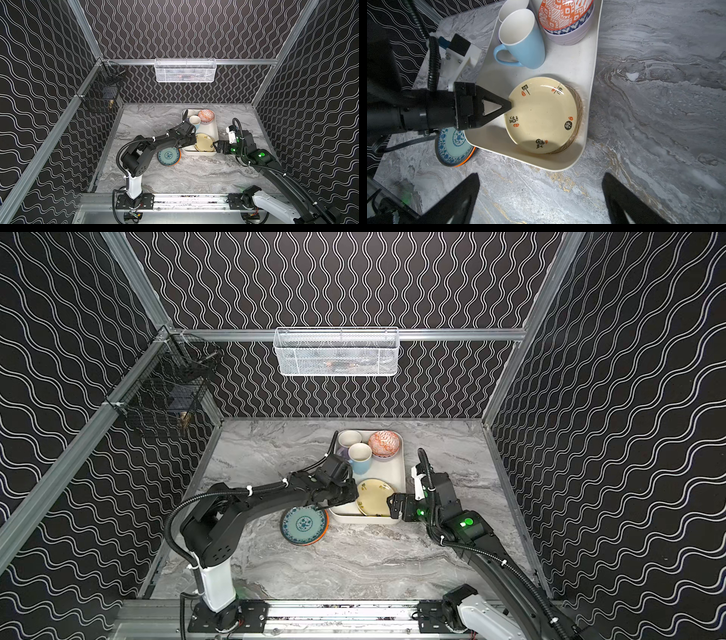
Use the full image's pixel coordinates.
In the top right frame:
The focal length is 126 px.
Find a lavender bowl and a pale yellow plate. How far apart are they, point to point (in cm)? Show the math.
Lavender bowl: pixel (568, 37), depth ≈ 26.1 cm
Pale yellow plate: pixel (541, 116), depth ≈ 27.1 cm
Gap across the image ≈ 16.5 cm
Depth gap = 27.1 − 26.1 = 1.0 cm
Distance = √(gap across the image² + depth gap²) = √(16.5² + 1.0²) = 16.5 cm
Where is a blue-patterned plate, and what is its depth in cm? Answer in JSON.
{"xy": [454, 143], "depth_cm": 35.4}
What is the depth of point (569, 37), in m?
0.262
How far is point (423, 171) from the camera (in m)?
0.390
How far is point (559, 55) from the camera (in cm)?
32.1
